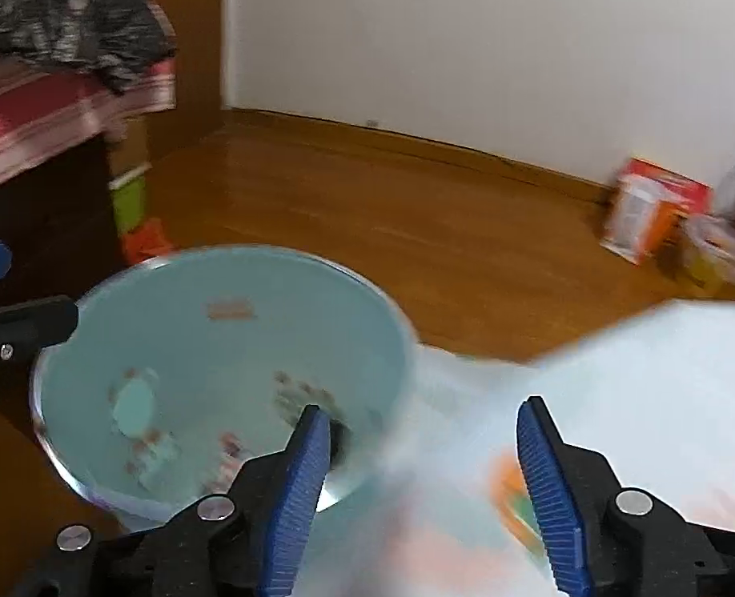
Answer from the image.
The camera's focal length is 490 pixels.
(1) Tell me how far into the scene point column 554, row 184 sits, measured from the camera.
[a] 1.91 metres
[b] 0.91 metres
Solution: [a]
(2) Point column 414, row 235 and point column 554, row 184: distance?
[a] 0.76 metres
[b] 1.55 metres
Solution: [a]
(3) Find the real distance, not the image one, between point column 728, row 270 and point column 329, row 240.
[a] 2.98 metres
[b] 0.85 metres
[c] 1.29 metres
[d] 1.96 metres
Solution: [c]
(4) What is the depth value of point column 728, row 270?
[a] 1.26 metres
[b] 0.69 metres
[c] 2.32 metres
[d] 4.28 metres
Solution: [a]
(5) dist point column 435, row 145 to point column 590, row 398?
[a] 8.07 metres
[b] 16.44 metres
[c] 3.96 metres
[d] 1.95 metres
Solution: [d]
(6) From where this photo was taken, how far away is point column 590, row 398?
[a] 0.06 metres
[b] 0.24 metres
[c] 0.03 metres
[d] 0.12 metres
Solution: [b]
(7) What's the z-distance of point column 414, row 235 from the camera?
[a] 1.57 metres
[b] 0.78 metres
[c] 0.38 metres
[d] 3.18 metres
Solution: [a]
